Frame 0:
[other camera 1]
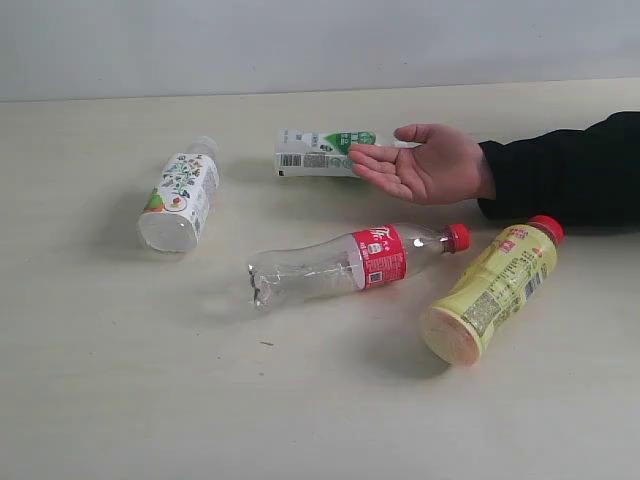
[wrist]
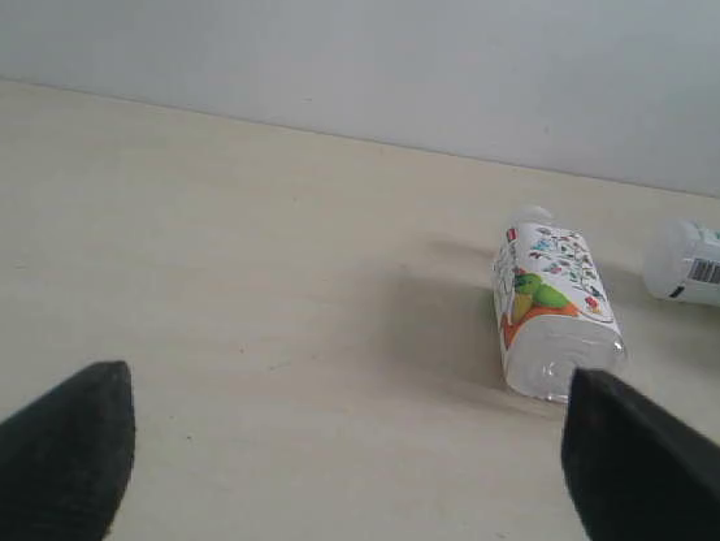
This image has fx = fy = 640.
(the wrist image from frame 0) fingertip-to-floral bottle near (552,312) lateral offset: 111mm to the right.
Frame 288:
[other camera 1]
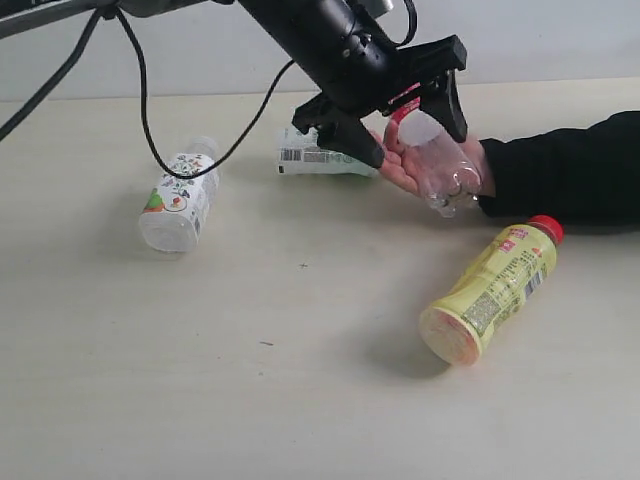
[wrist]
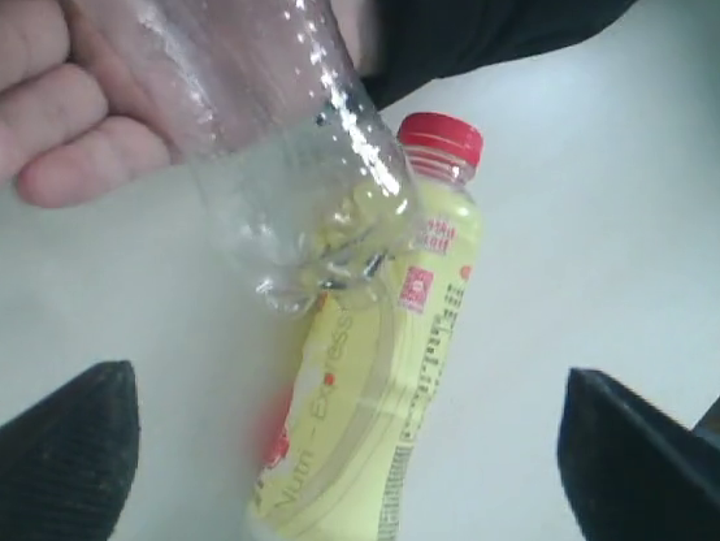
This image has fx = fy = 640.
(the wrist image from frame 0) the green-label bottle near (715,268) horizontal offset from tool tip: 266mm to the right.
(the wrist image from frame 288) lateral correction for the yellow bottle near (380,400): 10mm to the right.
